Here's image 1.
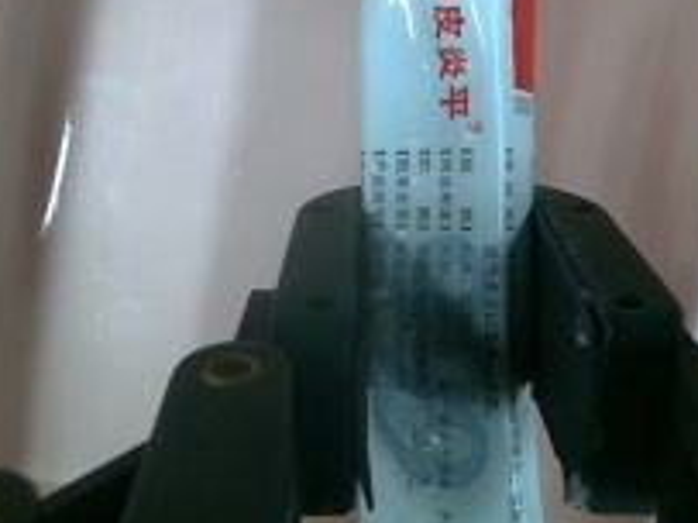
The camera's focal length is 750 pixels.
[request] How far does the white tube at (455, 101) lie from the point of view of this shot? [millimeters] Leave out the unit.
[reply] 94
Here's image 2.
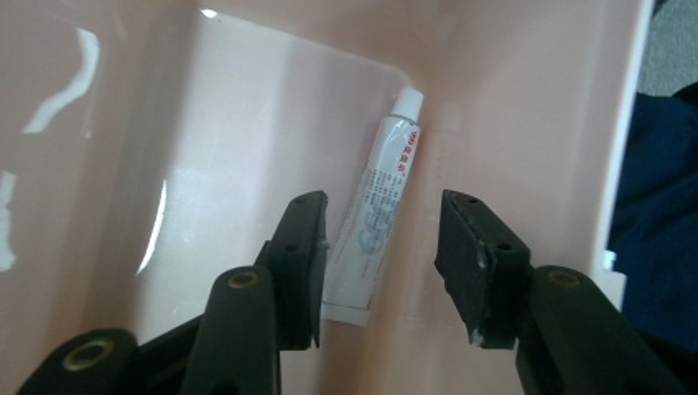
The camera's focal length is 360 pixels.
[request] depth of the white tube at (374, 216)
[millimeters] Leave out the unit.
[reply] 187
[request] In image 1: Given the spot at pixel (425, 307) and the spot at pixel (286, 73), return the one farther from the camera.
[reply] spot at pixel (286, 73)
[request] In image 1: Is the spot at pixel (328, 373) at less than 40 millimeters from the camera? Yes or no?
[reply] No.
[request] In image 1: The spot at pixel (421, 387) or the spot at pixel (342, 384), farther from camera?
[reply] spot at pixel (421, 387)
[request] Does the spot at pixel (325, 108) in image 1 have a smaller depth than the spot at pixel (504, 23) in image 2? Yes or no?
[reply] No.
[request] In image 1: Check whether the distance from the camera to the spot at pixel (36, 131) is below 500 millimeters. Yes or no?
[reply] Yes.
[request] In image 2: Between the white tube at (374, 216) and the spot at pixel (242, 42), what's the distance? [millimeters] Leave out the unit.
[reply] 113
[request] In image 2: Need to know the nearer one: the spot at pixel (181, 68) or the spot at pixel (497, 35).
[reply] spot at pixel (497, 35)
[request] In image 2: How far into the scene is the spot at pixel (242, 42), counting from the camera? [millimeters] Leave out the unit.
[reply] 183
